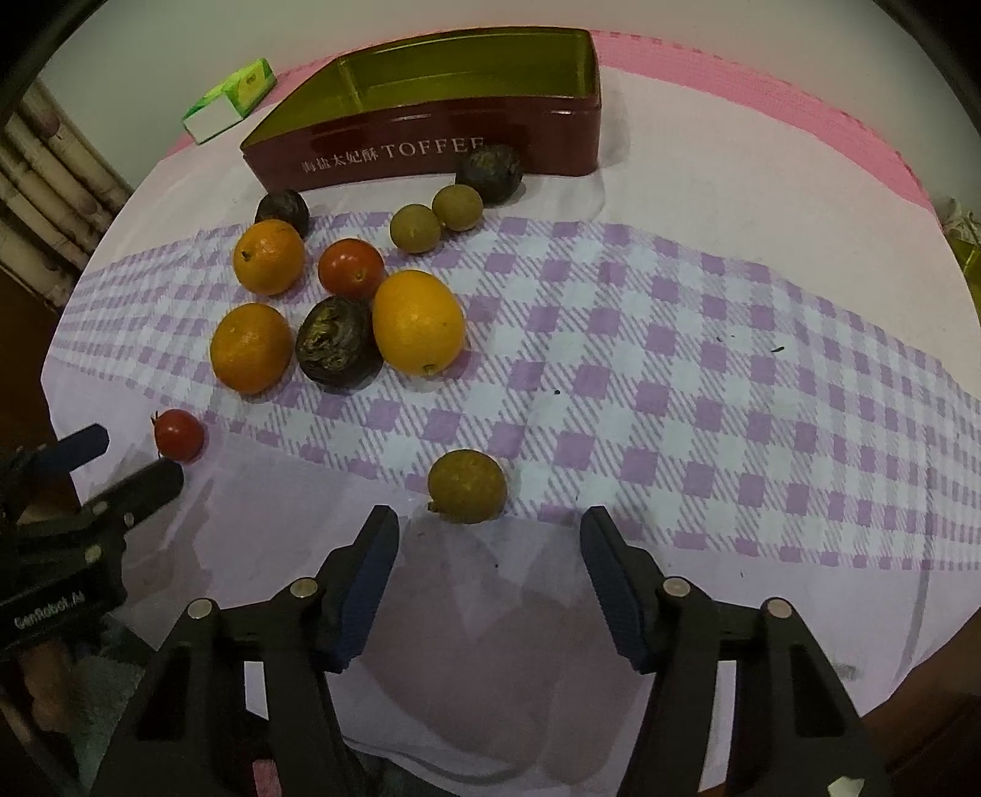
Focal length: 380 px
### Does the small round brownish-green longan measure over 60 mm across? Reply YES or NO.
NO

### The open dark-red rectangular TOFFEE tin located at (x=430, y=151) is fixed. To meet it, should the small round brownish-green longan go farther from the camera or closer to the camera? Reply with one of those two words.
farther

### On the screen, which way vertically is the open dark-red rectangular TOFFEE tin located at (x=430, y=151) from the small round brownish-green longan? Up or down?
up

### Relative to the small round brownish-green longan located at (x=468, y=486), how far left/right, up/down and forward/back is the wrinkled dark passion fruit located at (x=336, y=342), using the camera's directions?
left by 53 mm, up by 51 mm and forward by 22 mm

